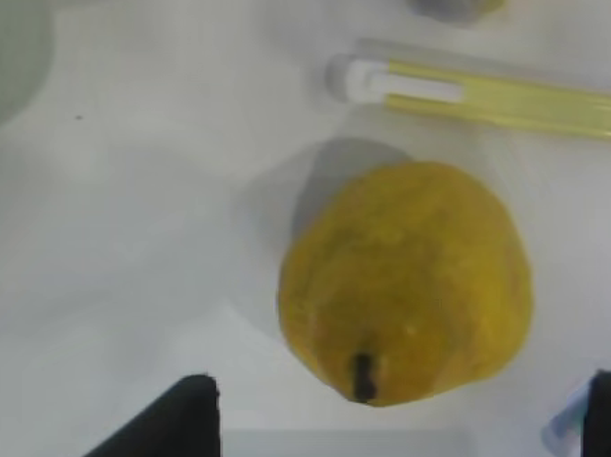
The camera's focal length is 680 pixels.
The axial distance from the jaws to the pear at pixel [405, 284] is 0.041 m.
In the wrist view, the vertical jog that puts the tool tip in line with the pear at pixel [405, 284] is 0.008 m up.
The arm's lateral step to align the jaws with the pear at pixel [405, 284] is 0.001 m right.
